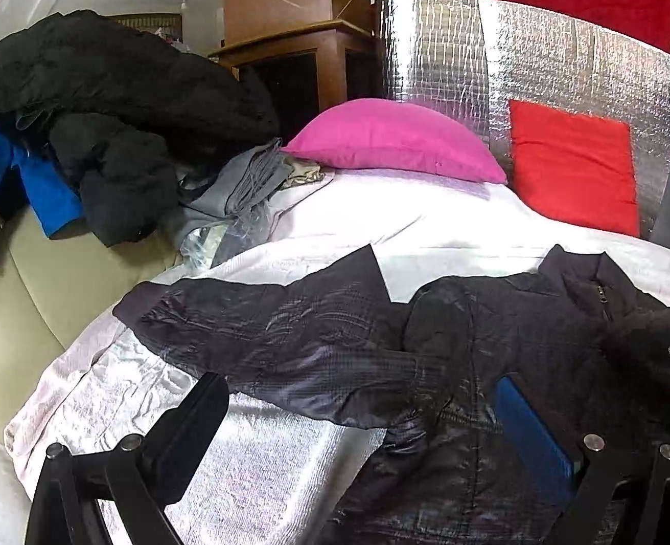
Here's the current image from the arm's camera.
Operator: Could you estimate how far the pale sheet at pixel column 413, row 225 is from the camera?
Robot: 0.521 m
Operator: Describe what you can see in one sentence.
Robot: A dark zip-up jacket is spread out on a pale, cloth-covered surface in front of two gripper fingers, with a pink cushion, a red cushion and a heap of dark clothing behind it.
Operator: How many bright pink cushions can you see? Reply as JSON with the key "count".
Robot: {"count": 1}
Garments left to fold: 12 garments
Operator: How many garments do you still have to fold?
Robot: I still have 12 garments to fold.
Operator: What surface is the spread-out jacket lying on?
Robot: It is lying on a bed-like surface covered with pale cloth.
